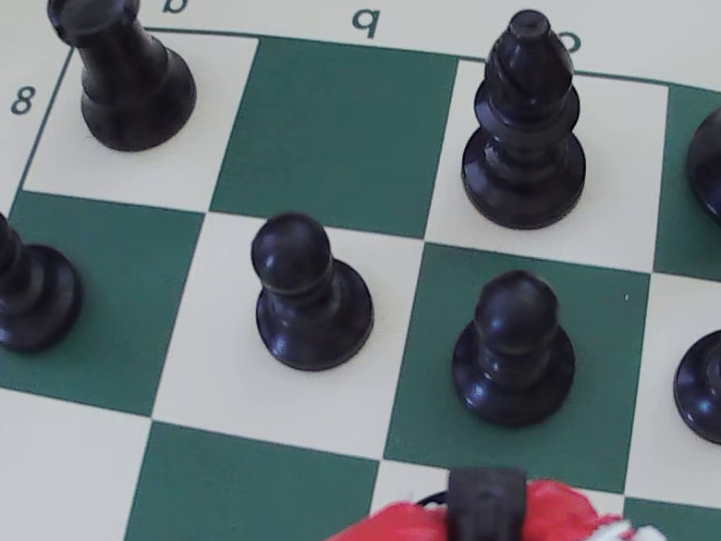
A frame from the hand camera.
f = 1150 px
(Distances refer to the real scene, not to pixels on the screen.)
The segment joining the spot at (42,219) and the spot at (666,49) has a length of 11.6 centimeters.
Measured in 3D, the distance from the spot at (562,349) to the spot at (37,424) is 8.6 centimeters.
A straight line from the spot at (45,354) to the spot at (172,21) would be 6.9 centimeters long.
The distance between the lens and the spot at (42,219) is 19.8 centimeters.
